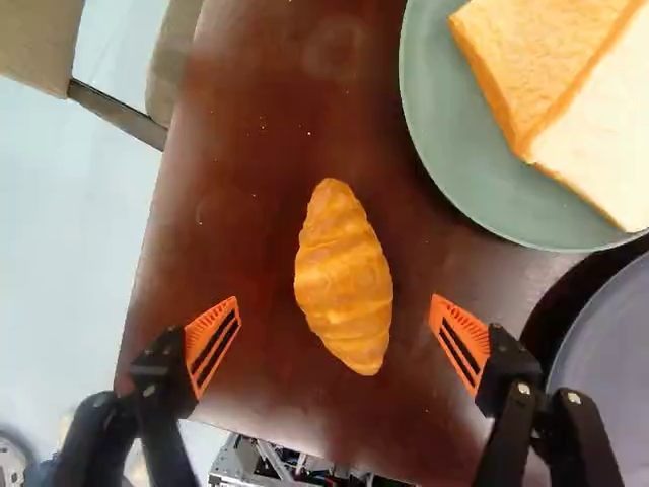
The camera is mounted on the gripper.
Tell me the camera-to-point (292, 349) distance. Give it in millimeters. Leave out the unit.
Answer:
201
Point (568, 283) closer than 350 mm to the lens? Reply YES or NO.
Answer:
YES
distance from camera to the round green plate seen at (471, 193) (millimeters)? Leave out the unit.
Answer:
175
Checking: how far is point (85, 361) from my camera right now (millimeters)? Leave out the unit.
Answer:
1034
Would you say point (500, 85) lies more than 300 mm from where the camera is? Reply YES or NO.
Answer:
NO
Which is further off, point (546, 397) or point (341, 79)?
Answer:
point (341, 79)
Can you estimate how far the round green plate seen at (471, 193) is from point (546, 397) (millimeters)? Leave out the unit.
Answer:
129
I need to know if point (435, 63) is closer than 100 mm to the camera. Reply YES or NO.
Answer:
NO
